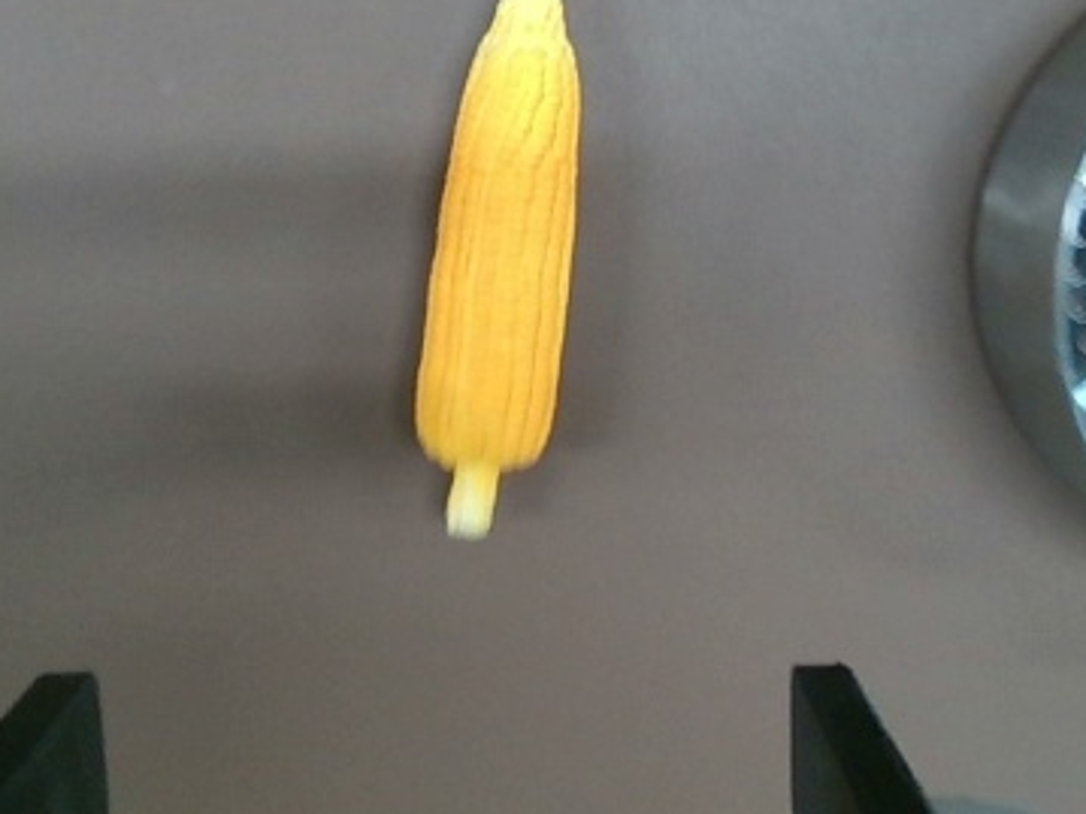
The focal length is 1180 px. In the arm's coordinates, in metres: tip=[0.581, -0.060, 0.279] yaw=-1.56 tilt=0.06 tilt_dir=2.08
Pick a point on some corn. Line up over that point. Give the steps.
Corn: at (503, 252)
Where the gripper would land: (526, 330)
Gap right in the image ≈ -0.008 m
Gap up in the image ≈ 0.027 m
Image right, in the arm's axes = (cos(yaw), sin(yaw)) = (cos(-1.56), sin(-1.56)) = (0.011, -1.000)
Image up, in the arm's axes = (-sin(yaw), cos(yaw)) = (1.000, 0.011)
Move = gap right · image right + gap up · image up = -0.008 · (0.011, -1.000) + 0.027 · (1.000, 0.011) = (0.027, 0.008) m
Goal = tip + move = (0.581, -0.060) + (0.027, 0.008) = (0.608, -0.052) m
Distance to move = √(0.027² + 0.008²) = 0.028 m
Lined up before moving (within 0.02 m)? 0.028 ≥ 0.02, so no
